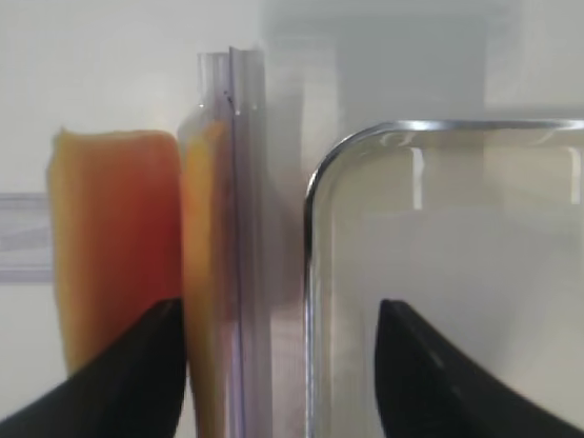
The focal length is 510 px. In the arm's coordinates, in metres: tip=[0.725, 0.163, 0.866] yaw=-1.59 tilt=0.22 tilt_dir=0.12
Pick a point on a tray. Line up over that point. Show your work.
Tray: pixel (472, 221)
Going straight down, the gripper lands at: (283, 244)
Offset right in the picture ≈ 0.070 m
Offset up in the picture ≈ 0.009 m
Picture right, in the arm's axes = (cos(yaw), sin(yaw)) = (cos(-1.59), sin(-1.59)) = (-0.019, -1.000)
Picture up, in the arm's axes = (-sin(yaw), cos(yaw)) = (1.000, -0.019)
Move = offset right × picture right + offset up × picture up = 0.070 × (-0.019, -1.000) + 0.009 × (1.000, -0.019) = (0.008, -0.070) m
Target = tip + move = (0.725, 0.163) + (0.008, -0.070) = (0.733, 0.093) m
Length of the move = √(0.008² + (-0.070)²) = 0.070 m
Already lined up (within 0.02 m)? 0.070 ≥ 0.02, so no
